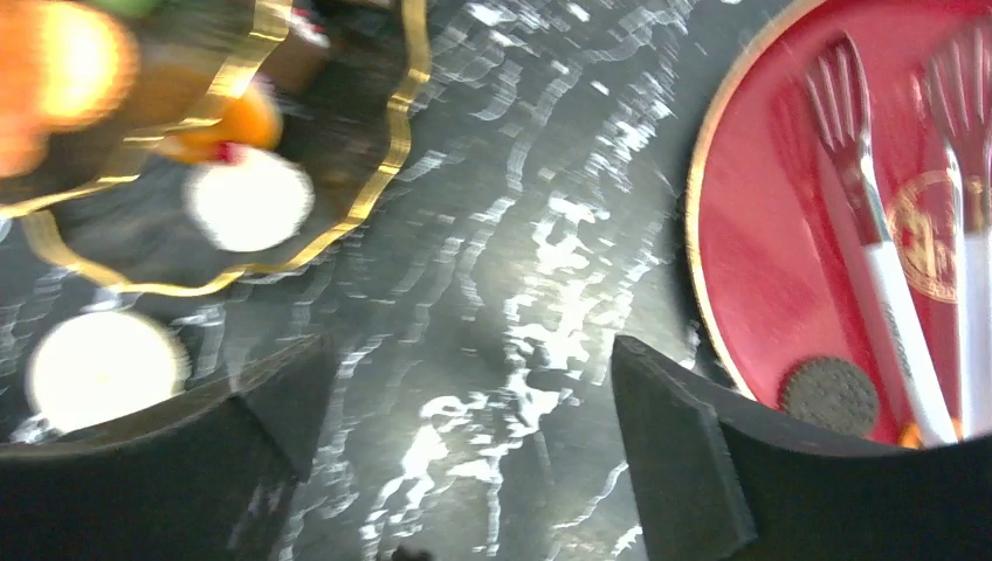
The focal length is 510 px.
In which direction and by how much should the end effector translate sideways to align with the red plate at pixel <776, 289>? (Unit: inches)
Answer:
From here, 6.5 inches right.
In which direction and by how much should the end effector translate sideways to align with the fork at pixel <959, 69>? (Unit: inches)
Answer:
From here, 10.7 inches right.
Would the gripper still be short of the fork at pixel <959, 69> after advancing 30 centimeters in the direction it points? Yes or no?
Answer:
No.
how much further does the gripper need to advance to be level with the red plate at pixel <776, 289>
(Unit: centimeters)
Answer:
9.5 centimeters along the approach axis.
